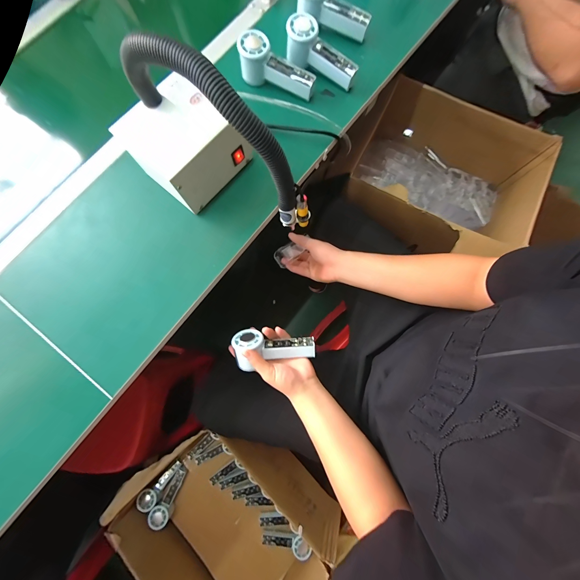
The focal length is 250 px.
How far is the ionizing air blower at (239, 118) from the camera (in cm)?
35.6
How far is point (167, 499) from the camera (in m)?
0.743
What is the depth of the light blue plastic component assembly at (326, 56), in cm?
47.8
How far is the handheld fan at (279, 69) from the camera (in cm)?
47.2
